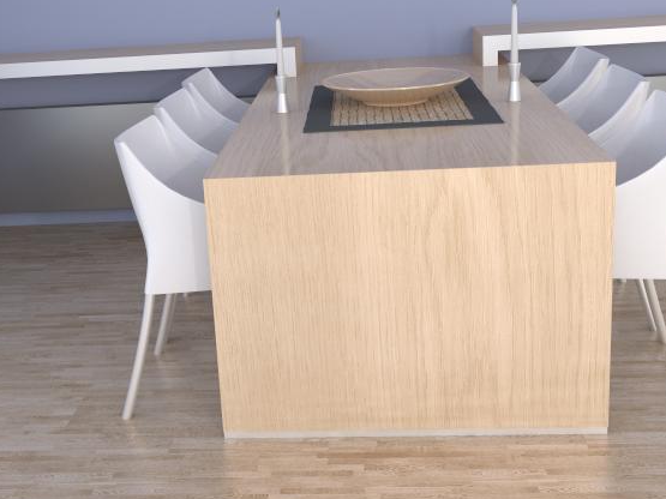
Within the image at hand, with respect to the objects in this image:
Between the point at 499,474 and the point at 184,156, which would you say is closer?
the point at 499,474

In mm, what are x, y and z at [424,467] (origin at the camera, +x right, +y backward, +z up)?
(225, -2677, -541)

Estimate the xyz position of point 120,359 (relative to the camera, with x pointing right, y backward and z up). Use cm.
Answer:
(-69, -343, -36)

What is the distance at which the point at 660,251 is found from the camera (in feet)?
9.30

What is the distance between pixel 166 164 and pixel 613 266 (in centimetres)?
133

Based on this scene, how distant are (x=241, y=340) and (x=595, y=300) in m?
0.90

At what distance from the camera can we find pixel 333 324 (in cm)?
276

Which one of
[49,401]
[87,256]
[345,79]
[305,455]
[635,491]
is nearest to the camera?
[635,491]

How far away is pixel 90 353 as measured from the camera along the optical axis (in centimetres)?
349

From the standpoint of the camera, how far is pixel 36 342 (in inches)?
142

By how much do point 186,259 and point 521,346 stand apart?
0.91 metres

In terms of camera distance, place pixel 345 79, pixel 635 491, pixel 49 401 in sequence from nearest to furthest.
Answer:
pixel 635 491 → pixel 49 401 → pixel 345 79

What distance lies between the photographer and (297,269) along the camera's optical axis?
2715 millimetres

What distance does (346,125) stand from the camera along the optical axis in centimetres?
326

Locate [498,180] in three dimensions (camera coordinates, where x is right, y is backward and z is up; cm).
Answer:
(40, -263, 17)

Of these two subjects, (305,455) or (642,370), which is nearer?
(305,455)

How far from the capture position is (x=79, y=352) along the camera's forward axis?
350 cm

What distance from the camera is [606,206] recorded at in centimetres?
265

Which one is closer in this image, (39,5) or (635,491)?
(635,491)

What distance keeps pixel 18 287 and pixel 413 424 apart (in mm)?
2039

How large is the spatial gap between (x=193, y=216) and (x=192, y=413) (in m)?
0.58

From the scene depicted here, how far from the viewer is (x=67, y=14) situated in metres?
4.85

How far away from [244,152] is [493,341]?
0.85 m
